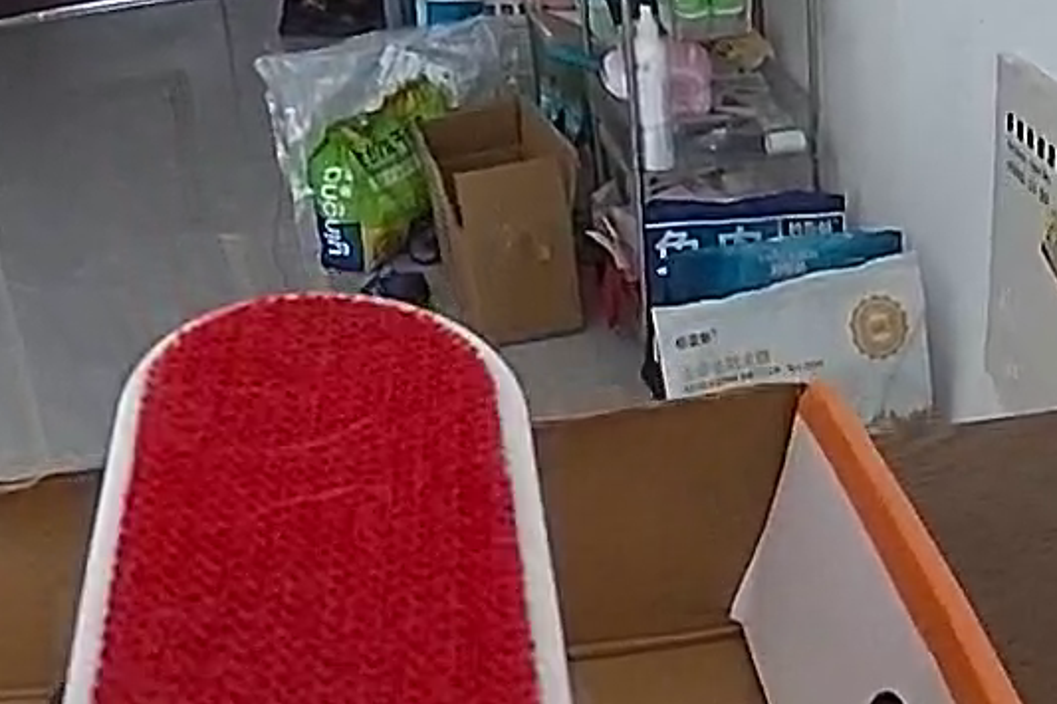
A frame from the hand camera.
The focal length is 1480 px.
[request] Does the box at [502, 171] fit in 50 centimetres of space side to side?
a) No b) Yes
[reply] b)
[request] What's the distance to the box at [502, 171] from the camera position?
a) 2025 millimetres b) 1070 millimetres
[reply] a)
